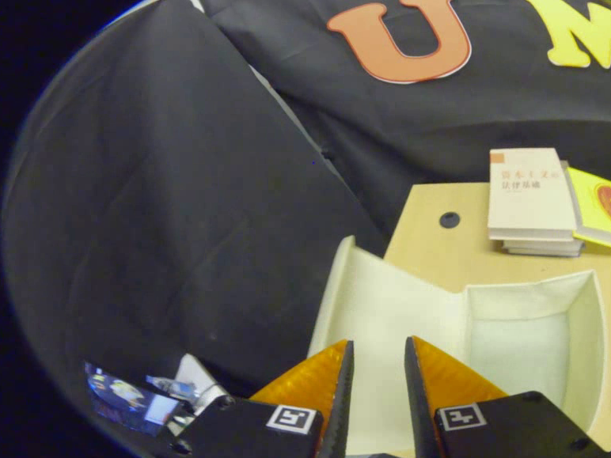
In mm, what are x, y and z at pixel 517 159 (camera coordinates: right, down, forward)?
(480, -203, 425)

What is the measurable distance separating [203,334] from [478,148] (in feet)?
3.937

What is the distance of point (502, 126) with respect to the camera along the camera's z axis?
0.466 metres

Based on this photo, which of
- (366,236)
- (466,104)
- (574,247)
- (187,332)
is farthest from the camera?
(366,236)

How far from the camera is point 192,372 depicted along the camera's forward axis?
0.761 m

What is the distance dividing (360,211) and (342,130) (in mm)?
371

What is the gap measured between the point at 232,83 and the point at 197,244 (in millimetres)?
612

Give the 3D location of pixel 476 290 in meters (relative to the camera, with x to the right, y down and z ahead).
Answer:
(0.235, 0.102, 0.291)

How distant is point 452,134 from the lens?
1.910ft

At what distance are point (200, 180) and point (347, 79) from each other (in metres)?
0.563

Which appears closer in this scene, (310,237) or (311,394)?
(311,394)

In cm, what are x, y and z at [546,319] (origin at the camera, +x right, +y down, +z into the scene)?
(41.5, 19.3, 27.1)

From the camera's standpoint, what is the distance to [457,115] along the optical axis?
52.7cm

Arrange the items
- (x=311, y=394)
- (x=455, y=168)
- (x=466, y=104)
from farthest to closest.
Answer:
(x=455, y=168)
(x=466, y=104)
(x=311, y=394)

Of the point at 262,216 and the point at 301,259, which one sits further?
the point at 301,259

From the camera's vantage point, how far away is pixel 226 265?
33.93 inches

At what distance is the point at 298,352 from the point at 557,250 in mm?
1117

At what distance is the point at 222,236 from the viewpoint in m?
0.830

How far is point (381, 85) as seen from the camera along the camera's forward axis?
58.7 cm

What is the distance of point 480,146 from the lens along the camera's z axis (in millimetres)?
554

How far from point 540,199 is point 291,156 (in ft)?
2.397

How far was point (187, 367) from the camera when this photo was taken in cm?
79.9

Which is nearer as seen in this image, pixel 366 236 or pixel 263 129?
pixel 263 129
